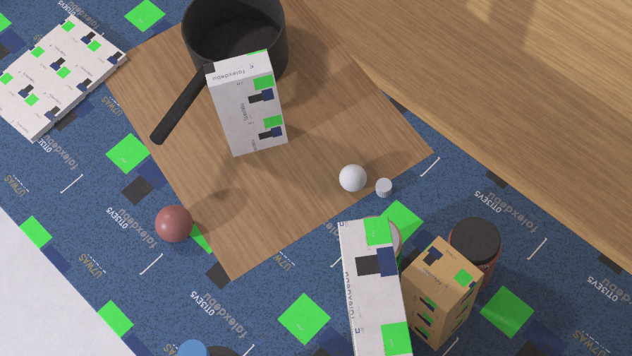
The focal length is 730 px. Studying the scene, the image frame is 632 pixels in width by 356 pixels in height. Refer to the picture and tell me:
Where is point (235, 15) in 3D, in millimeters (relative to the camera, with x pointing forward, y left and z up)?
(1295, 143, 288)

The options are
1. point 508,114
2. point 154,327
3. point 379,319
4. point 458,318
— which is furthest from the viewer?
point 508,114

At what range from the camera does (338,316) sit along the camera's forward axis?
41.34 inches

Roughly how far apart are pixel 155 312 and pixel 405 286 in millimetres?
390

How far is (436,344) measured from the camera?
0.987 m

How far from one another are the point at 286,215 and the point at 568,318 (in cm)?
43.4

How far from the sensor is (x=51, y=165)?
3.940ft

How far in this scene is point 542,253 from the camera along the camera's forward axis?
3.511 feet

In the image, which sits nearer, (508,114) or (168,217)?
(168,217)

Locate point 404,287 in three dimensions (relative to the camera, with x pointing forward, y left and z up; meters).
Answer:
(0.916, -0.111, -0.137)

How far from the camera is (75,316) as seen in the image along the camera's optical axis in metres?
2.042

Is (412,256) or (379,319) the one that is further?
(412,256)

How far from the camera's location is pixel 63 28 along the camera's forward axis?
131.5 cm

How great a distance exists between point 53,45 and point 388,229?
2.621ft

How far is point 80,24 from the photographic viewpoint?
1317 mm

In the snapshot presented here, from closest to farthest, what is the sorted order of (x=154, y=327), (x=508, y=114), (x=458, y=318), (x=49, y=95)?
(x=458, y=318) < (x=154, y=327) < (x=49, y=95) < (x=508, y=114)

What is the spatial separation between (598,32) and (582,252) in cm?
39.8

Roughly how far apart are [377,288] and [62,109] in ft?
2.360

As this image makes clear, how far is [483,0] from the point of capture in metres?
1.392

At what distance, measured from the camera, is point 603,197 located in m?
1.557

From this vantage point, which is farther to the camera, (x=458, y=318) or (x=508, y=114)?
(x=508, y=114)

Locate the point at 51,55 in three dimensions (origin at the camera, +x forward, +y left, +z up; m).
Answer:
(1.289, 0.467, 0.216)

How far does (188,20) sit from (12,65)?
0.335 metres
